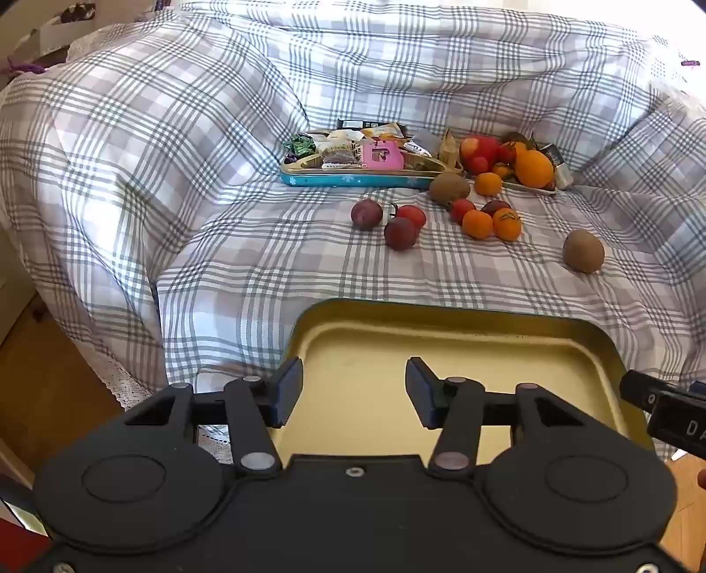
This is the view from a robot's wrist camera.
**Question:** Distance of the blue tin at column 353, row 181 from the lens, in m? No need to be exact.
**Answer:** 0.49 m.

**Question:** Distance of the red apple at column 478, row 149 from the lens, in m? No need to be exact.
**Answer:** 0.51 m.

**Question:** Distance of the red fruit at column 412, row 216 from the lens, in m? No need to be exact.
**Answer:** 0.39 m.

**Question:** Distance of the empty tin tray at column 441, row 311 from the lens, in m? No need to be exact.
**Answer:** 0.29 m.

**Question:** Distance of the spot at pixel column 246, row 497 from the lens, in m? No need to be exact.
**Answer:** 0.05 m.

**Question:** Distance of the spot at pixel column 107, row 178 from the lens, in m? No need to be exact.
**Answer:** 0.28 m.

